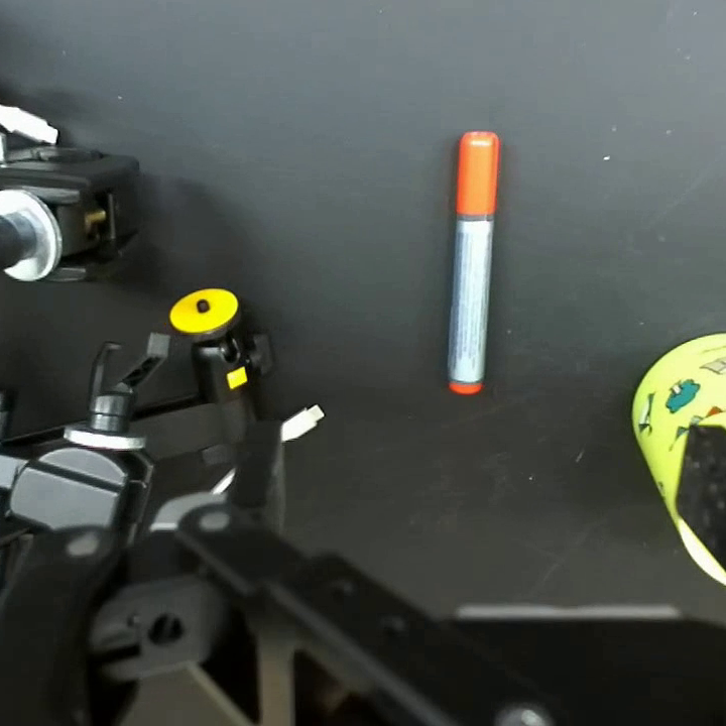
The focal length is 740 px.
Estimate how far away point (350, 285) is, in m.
0.39
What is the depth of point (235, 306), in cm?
36.4
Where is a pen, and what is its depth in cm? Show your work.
Location: (471, 265)
Endpoints: (463, 394), (480, 131)
Apparent span = sqrt((480 - 463)^2 + (394 - 131)^2) = 264 px
Real span: about 13.1 cm
Distance = focal length * real span / apparent span = 740 * 13.1 / 264 = 36.7 cm
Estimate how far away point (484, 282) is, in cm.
36.4
